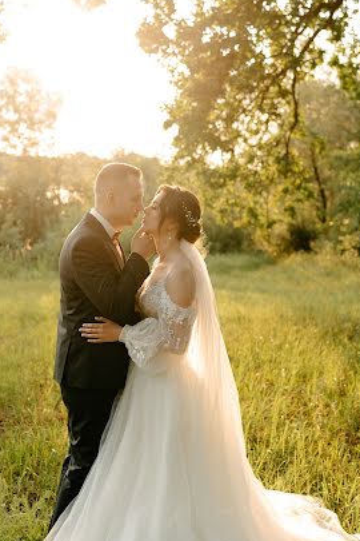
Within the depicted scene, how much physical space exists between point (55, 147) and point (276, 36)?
20673mm

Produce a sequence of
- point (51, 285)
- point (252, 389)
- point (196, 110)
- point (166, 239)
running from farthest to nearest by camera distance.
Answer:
point (51, 285) → point (196, 110) → point (252, 389) → point (166, 239)

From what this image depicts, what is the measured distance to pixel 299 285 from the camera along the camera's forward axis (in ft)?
64.9

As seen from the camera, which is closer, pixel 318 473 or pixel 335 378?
pixel 318 473

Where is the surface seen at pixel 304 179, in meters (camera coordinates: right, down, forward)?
(2.35, -1.71, 12.57)

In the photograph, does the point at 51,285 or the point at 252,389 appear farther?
the point at 51,285

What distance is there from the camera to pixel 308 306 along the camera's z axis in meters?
14.0

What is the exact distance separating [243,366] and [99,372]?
183 inches

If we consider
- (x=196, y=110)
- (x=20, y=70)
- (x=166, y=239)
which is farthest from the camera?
(x=20, y=70)

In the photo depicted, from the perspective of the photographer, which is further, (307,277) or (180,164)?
(307,277)

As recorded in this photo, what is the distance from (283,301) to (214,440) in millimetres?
10647

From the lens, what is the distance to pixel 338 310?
13506 mm

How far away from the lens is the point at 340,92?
105 ft

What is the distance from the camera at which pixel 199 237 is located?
454cm

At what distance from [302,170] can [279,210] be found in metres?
2.29

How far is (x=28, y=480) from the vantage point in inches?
229

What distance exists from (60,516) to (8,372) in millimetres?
4316

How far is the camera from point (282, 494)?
5382 mm

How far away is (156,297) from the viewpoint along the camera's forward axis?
423 centimetres

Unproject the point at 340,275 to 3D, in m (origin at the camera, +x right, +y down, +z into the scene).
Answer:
(5.31, 0.18, 22.12)

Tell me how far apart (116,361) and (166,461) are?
723mm

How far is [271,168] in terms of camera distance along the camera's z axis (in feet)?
40.4

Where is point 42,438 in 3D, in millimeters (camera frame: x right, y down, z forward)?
(-1352, 1645, 6447)
